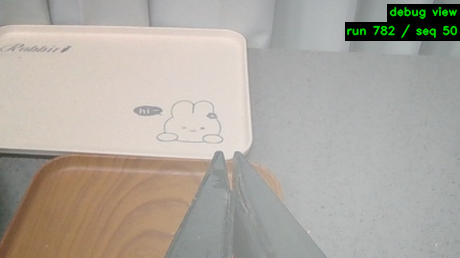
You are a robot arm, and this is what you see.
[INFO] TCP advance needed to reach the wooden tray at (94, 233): 0.160 m
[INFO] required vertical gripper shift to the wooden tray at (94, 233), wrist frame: Down 0.226 m
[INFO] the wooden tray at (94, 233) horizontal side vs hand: Left
